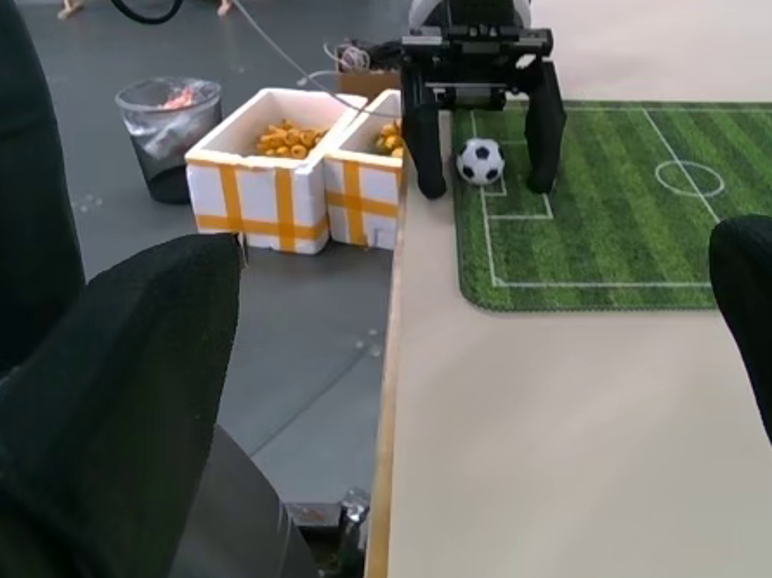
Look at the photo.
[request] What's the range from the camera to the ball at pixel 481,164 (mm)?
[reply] Approx. 327 mm
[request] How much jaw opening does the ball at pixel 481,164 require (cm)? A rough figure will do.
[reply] Approx. 2 cm
